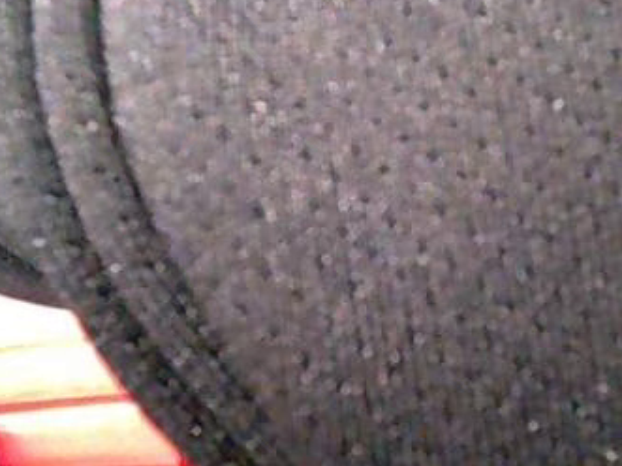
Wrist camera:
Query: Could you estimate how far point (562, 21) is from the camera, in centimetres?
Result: 5.4 centimetres
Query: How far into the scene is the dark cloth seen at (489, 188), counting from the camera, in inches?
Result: 2.2 inches
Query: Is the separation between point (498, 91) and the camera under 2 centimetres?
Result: nope
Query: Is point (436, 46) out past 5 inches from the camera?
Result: nope
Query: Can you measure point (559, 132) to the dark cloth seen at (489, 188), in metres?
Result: 0.007 metres
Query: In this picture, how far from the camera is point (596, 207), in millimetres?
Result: 55 millimetres
